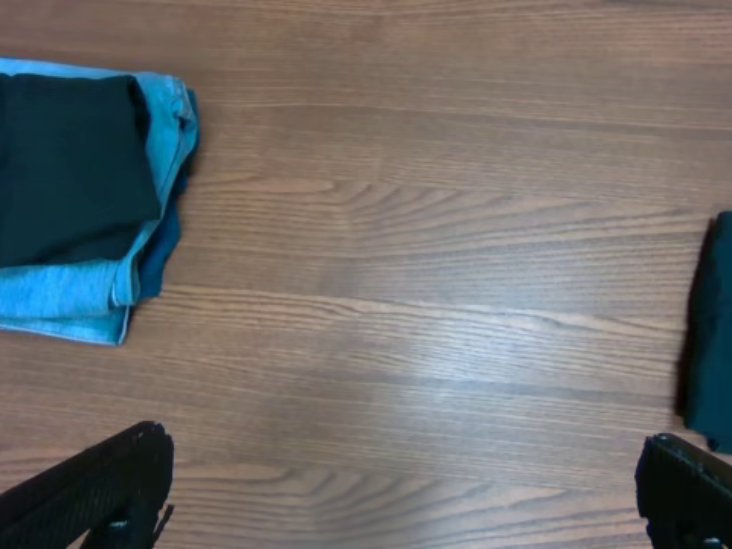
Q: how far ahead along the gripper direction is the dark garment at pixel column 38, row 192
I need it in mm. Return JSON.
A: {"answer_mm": 312}
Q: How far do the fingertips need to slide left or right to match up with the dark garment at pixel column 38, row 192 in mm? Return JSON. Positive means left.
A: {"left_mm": 298}
